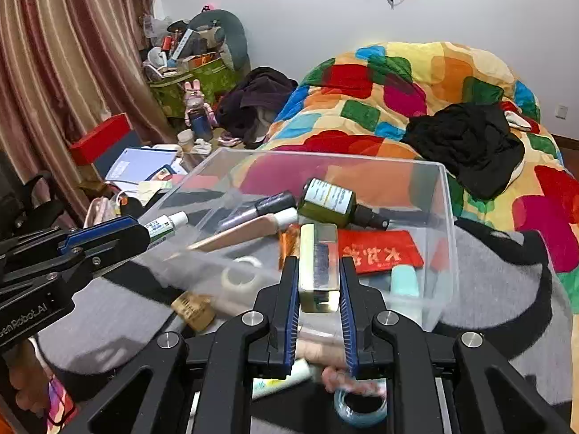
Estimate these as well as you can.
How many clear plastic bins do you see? One
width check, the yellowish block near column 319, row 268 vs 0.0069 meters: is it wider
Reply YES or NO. YES
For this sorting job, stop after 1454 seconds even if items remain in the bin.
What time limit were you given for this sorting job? The time limit is 1454 seconds.
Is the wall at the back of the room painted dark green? No, it is pale.
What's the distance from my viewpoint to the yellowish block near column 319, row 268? I'd estimate 0.113 meters.
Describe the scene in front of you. I see a clear plastic bin with assorted small items inside, sitting on grey and black striped fabric, with a small pale block held in front of it by a black gripper. Behind it is a colourful patchwork quilt with dark clothing on top. Cluttered belongings and a curtain are on the left.
